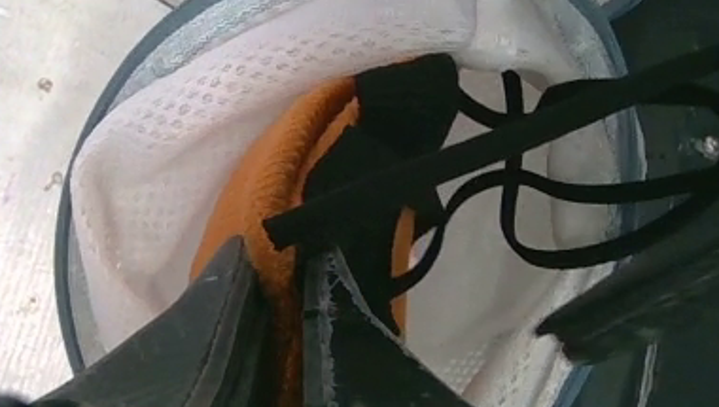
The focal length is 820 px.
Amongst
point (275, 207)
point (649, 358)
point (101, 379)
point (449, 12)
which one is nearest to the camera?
point (101, 379)

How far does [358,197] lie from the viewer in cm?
13.8

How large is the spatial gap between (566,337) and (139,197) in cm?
10.2

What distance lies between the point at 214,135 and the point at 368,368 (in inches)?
3.95

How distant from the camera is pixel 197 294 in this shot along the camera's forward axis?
0.366 ft

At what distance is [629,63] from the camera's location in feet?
1.193

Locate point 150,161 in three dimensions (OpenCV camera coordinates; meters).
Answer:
(-0.047, -0.009, 0.179)

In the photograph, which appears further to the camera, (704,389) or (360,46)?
(704,389)

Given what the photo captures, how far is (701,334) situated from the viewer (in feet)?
1.159

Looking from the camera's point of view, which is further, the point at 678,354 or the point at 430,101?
the point at 678,354

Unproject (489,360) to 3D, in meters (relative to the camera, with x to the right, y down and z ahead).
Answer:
(0.032, 0.039, 0.208)

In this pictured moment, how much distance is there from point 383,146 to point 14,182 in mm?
191

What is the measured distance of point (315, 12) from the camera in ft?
0.538

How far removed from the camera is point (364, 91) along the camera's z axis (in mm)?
162

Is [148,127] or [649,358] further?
[649,358]

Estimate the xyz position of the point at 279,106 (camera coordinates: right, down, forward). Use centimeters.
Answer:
(-1.7, -2.0, 17.2)

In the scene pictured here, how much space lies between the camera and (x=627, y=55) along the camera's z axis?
363 millimetres

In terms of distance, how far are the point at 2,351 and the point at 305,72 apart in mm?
186

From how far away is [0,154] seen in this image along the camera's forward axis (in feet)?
0.969

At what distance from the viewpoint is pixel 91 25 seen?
31.0 cm

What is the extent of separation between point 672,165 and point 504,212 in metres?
0.190

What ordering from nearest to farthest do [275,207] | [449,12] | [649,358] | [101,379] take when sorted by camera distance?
[101,379]
[275,207]
[449,12]
[649,358]
